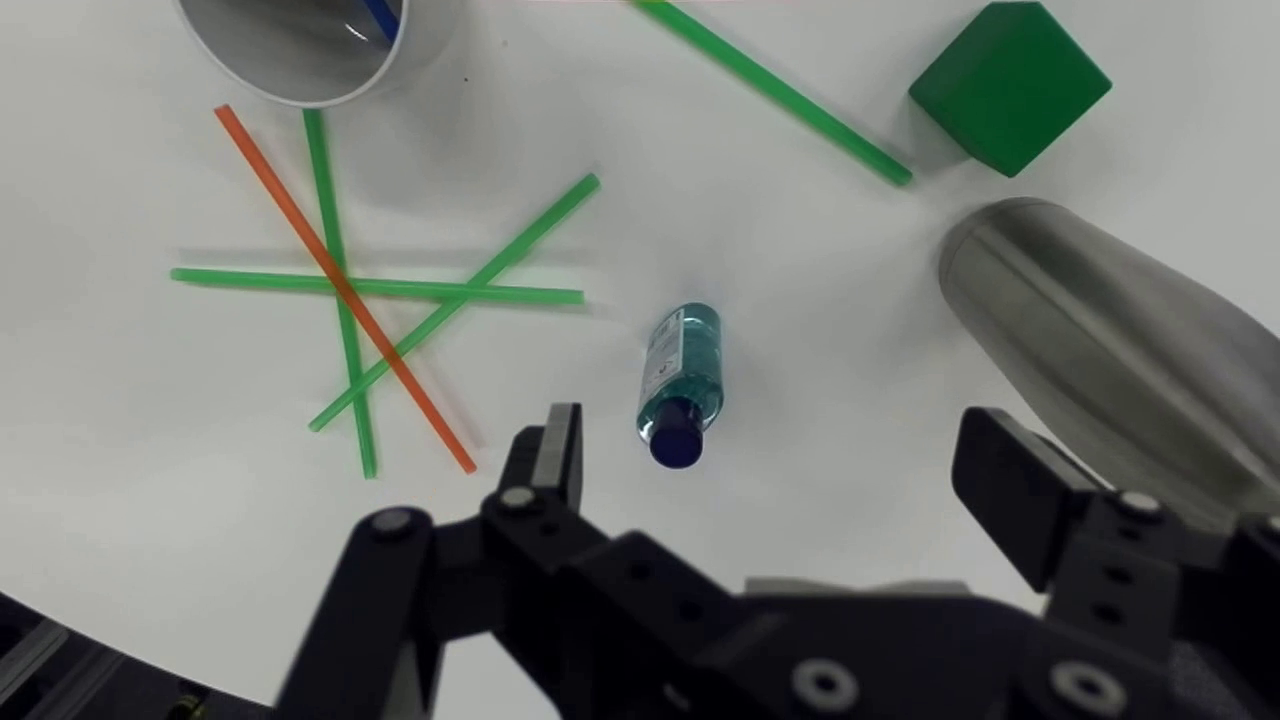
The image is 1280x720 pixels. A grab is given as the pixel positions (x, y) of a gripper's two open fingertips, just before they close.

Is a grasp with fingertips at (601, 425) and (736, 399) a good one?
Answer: Yes

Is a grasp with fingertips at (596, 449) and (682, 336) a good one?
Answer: No

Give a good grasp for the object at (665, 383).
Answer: [[621, 370], [730, 453]]

